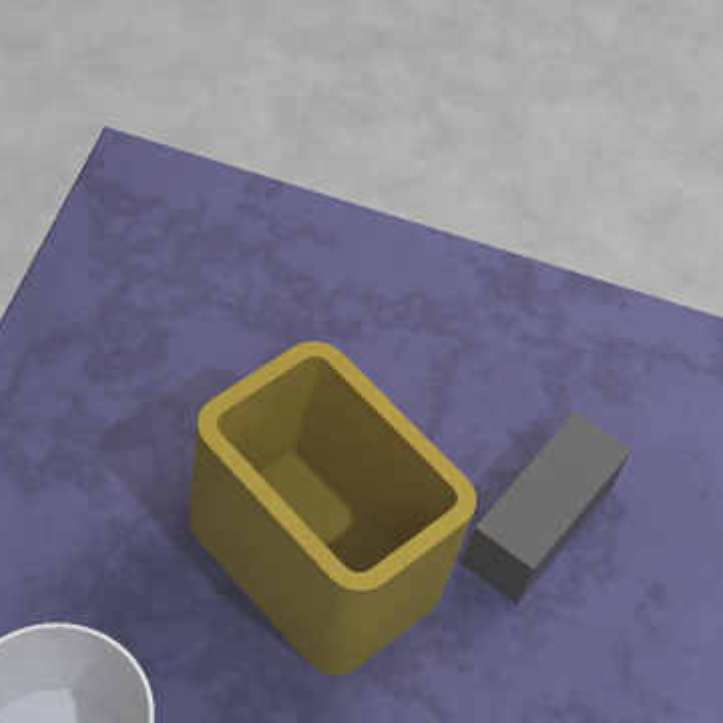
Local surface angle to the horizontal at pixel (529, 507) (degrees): 0
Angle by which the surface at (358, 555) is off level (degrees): 0
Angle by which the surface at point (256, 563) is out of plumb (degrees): 0
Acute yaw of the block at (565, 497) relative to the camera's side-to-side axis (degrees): 53
